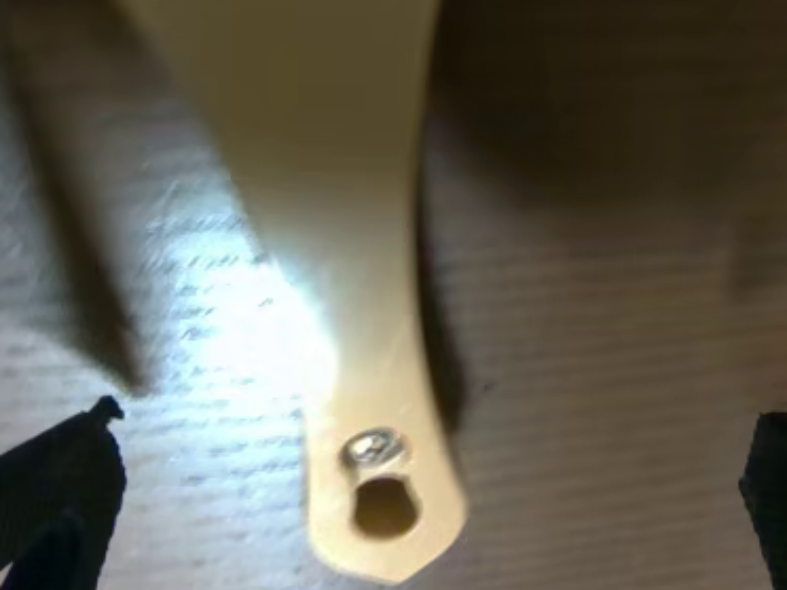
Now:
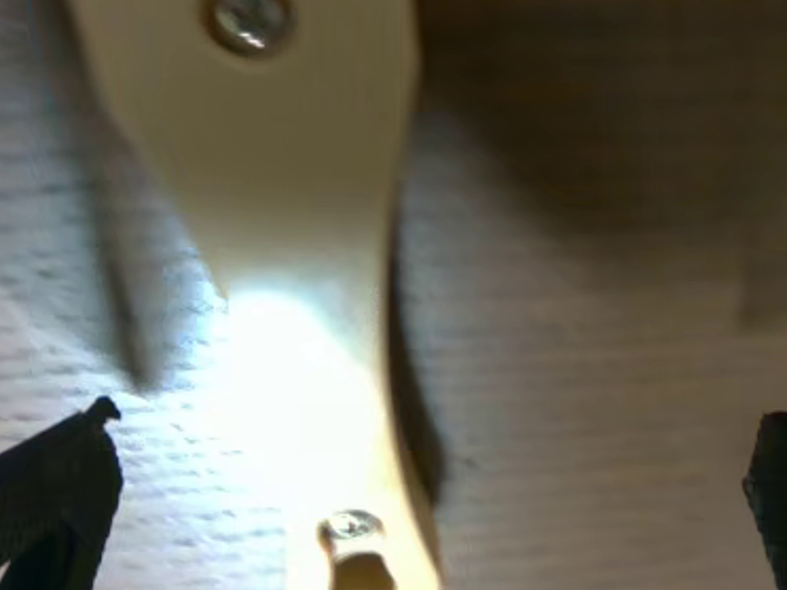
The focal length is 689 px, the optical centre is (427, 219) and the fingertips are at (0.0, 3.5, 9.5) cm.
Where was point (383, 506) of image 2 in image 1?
[409, 425]
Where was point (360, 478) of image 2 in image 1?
[383, 395]
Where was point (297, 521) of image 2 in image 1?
[319, 448]
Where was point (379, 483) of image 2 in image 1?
[404, 399]
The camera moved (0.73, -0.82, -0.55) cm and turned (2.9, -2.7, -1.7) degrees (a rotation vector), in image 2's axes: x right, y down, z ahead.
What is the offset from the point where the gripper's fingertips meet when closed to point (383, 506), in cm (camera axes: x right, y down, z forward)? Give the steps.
Match in image 1: (409, 425)
Lens distortion: small
Corrected for the turn = (409, 425) rotated by (-2.9, 2.7, 1.7) degrees = (435, 463)
Parallax in x = 435 − 383 = 52 px
Pixels from centre = 435 − 427 = 8 px
Depth = (focal length × move right − pixels from centre × move ahead) / parallax = (689 × 0.73 − 8 × (-0.55)) / 52 = (502.97 − (-4.4)) / 52 = 507.37 / 52 = 9.8 cm
Right of the camera = (x − centre x) × depth / focal length = (383 − 427) × 9.8 / 689 = -0.6 cm
Down from the camera = (y − centre y) × depth / focal length = (506 − 219) × 9.8 / 689 = 4.1 cm
From the fingertips = (right, down, depth) − fingertips = (-0.6, 4.1, 9.8) − (0.0, 3.5, 9.5) = (-0.6, 0.6, 0.3) cm
Between the fingers? yes
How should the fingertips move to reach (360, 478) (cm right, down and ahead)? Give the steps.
Match in image 1: (383, 395)
Lens distortion: small
Corrected for the turn = (383, 395) rotated by (-2.9, 2.7, 1.7) degrees = (409, 431)
Parallax in x = 409 − 360 = 49 px
Pixels from centre = 409 − 427 = -18 px
Depth = (focal length × move right − pixels from centre × move ahead) / parallax = (689 × 0.73 − (-18) × (-0.55)) / 49 = (502.97 − 9.9) / 49 = 493.07 / 49 = 10.1 cm
Right of the camera = (x − centre x) × depth / focal length = (360 − 427) × 10.1 / 689 = -1.0 cm
Down from the camera = (y − centre y) × depth / focal length = (478 − 219) × 10.1 / 689 = 3.8 cm
From the fingertips = (right, down, depth) − fingertips = (-1.0, 3.8, 10.1) − (0.0, 3.5, 9.5) = (-1.0, 0.3, 0.6) cm
Between the fingers? yes
